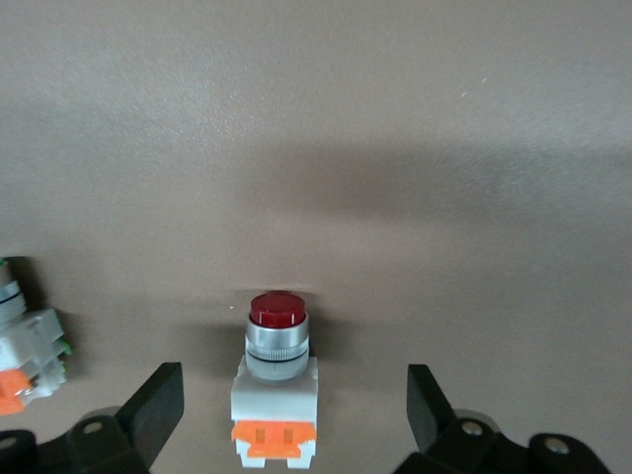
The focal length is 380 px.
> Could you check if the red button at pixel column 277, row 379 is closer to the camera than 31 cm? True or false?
true
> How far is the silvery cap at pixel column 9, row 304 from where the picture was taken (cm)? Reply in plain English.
16.0 cm or so.
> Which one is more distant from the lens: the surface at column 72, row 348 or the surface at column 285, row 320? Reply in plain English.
The surface at column 72, row 348 lies farther out.
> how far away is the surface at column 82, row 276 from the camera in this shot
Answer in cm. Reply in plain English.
17.4 cm or so.
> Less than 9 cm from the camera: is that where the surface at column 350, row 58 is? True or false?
false
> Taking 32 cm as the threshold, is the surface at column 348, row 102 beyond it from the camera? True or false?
false
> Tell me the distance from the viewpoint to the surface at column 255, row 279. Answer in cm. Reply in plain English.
17.7 cm from the camera.
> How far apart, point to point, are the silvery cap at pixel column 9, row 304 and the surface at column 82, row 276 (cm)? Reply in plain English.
Estimated: 2.8 cm.
